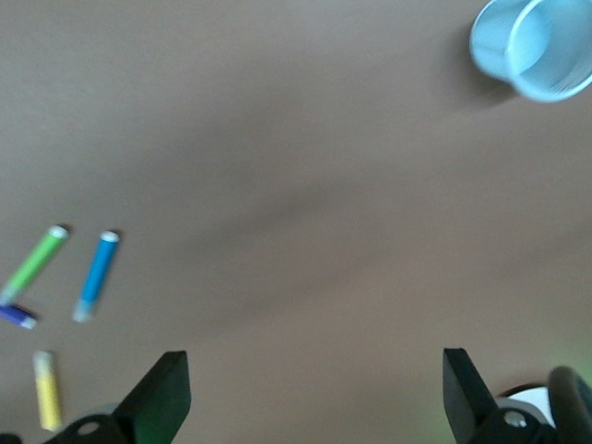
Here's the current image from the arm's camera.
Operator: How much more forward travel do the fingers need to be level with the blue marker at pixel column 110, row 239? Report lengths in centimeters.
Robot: 33.2 cm.
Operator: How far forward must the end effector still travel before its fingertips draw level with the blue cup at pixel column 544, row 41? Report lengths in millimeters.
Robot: 290 mm.
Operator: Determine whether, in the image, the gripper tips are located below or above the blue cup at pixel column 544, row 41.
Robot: Below.
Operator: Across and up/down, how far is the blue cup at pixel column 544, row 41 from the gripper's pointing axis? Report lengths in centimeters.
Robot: Right 21.5 cm; up 18.6 cm.
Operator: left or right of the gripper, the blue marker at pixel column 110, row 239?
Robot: Left.
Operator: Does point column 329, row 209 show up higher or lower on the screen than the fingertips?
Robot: Higher.
